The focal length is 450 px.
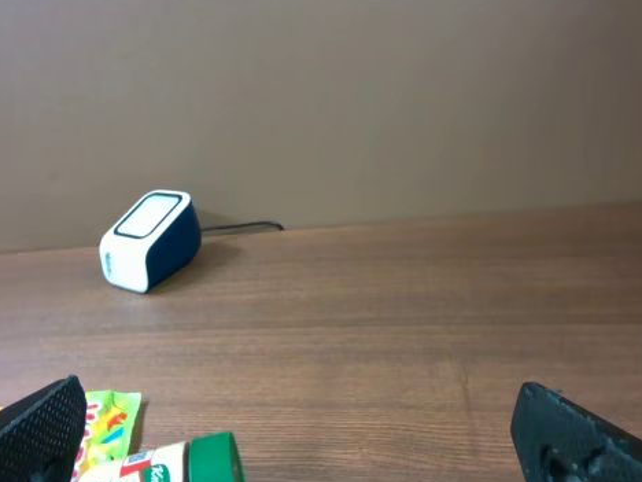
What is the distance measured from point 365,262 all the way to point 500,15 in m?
0.312

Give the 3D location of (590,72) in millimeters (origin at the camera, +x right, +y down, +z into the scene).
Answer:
(306, -192, 517)

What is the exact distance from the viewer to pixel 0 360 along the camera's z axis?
0.439m

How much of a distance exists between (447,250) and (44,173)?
57.8cm

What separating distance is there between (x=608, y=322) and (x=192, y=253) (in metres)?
0.458

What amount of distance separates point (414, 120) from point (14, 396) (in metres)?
0.519

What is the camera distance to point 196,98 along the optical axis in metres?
0.566

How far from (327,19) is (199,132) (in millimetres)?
216

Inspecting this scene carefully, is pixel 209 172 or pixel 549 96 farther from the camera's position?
pixel 209 172

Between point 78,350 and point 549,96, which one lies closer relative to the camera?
point 78,350

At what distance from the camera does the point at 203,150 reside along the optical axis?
0.599 meters

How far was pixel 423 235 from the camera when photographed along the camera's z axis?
0.571m

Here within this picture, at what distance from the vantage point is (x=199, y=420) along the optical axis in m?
0.339

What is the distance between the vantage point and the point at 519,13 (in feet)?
1.621

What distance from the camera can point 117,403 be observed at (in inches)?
14.20

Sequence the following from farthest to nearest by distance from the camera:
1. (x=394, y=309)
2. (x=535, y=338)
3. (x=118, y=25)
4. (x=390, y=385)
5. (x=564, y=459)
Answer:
(x=118, y=25)
(x=394, y=309)
(x=535, y=338)
(x=390, y=385)
(x=564, y=459)

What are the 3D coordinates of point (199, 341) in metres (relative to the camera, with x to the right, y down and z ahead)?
(-0.119, 0.098, 0.429)

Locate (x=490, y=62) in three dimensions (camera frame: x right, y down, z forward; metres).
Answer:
(0.195, -0.206, 0.519)

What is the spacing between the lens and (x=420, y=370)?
36.1cm

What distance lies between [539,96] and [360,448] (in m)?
0.451

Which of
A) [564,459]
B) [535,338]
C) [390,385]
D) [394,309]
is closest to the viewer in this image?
[564,459]

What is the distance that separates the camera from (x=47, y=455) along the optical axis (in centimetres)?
7.9

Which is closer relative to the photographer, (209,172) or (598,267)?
(598,267)
